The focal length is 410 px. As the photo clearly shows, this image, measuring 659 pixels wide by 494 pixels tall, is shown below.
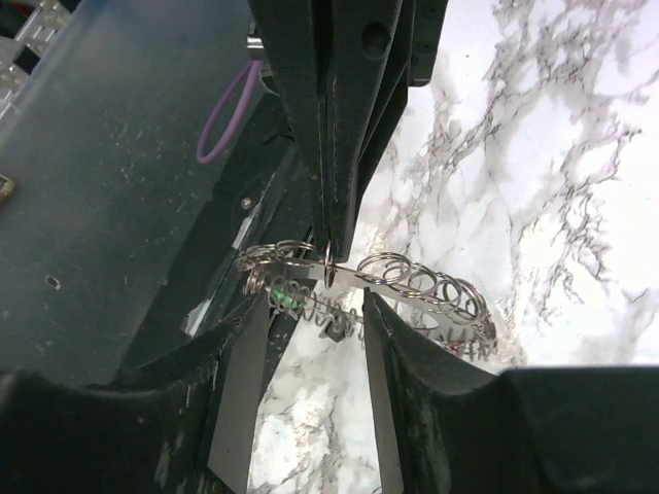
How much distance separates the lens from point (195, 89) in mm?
498

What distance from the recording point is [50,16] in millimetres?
608

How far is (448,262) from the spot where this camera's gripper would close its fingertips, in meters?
0.241

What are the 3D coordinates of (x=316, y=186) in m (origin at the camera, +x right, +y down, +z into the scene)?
(-0.005, -0.021, 0.140)

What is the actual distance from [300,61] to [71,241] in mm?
460

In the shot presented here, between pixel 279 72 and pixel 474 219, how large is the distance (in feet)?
0.952

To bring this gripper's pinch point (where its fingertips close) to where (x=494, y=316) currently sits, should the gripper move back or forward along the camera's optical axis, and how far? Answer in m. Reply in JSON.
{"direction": "forward", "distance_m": 0.191}

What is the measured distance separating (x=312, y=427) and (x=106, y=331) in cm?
24.0

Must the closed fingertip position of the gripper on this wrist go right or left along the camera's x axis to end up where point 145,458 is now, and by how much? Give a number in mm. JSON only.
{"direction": "left", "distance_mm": 21}

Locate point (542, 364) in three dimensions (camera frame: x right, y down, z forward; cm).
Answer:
(16.8, 9.2, 32.0)

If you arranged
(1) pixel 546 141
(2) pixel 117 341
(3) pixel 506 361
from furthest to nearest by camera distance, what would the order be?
1. (2) pixel 117 341
2. (1) pixel 546 141
3. (3) pixel 506 361

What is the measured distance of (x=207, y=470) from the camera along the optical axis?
0.269 ft

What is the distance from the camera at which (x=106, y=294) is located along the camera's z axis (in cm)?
43.3

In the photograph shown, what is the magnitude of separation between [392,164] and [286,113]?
0.960ft

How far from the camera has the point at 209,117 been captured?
1.554ft

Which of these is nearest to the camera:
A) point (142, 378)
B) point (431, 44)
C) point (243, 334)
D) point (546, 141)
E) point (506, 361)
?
point (142, 378)

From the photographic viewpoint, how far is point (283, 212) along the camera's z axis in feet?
1.371

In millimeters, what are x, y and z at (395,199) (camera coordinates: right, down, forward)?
(62, -49, 394)

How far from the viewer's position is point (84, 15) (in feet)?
1.967

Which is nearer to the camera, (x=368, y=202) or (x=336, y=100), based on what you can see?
(x=336, y=100)

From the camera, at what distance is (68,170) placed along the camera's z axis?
1.660 ft

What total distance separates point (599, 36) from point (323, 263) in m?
0.422

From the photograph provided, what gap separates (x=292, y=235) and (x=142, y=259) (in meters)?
0.171

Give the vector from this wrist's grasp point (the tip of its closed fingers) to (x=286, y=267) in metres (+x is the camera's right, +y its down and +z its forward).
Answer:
(-0.013, -0.012, 0.021)

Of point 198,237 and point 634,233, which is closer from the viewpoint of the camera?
point 634,233

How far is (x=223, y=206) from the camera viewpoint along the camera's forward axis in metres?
0.434

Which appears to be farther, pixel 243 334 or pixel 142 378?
pixel 243 334
